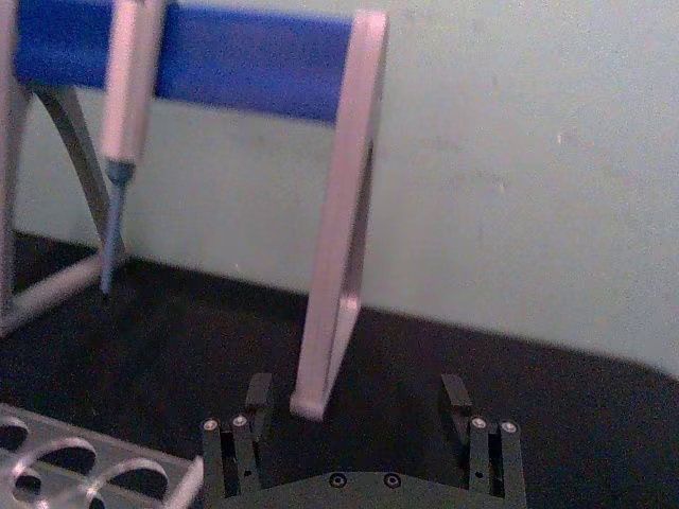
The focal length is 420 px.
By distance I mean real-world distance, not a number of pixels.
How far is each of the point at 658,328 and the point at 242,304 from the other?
418 millimetres

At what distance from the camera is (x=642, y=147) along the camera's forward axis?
14.02 inches

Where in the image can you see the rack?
(97, 467)

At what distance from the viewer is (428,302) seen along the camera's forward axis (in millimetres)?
450

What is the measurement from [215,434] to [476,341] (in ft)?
1.119

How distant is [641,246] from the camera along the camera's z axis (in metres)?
0.385

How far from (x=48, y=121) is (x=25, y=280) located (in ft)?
0.600

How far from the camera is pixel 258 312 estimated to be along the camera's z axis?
16.92 inches

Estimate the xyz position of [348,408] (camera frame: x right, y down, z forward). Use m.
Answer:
(0.009, 0.118, 0.320)

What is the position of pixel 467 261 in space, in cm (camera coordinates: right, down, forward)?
(13.2, 0.7, 42.4)

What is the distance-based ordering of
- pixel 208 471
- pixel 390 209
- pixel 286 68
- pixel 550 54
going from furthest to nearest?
pixel 390 209 → pixel 550 54 → pixel 286 68 → pixel 208 471

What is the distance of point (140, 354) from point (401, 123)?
30.8cm

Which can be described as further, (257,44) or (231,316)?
(231,316)

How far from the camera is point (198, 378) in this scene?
1.090 feet

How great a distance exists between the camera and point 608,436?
0.322m

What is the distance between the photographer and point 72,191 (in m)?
0.500

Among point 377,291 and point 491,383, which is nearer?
point 491,383

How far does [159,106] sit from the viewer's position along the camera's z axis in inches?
17.12
